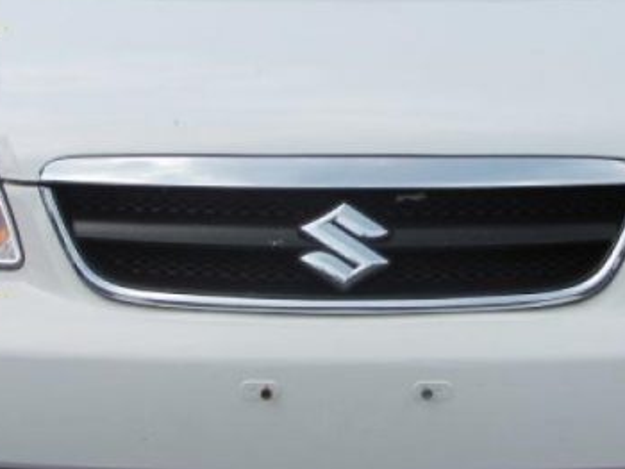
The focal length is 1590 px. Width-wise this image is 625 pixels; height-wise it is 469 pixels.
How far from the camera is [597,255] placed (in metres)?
2.29

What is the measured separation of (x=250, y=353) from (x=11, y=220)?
17.0 inches

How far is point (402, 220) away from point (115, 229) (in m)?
0.42

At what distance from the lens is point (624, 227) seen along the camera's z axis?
2286 millimetres

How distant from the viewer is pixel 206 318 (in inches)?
87.2

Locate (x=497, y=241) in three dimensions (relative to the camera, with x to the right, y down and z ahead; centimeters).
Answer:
(26, 1, 226)

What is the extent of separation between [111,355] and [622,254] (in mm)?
739

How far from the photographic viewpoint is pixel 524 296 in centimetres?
224

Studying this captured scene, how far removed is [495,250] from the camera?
2.26 m

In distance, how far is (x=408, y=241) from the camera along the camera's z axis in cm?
224

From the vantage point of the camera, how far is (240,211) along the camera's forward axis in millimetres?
2270

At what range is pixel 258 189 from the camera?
224 cm

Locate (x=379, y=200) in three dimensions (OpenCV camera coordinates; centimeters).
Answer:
(10, -5, 226)

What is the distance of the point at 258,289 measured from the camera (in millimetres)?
2252

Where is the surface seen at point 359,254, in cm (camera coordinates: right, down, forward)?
(7, 3, 222)
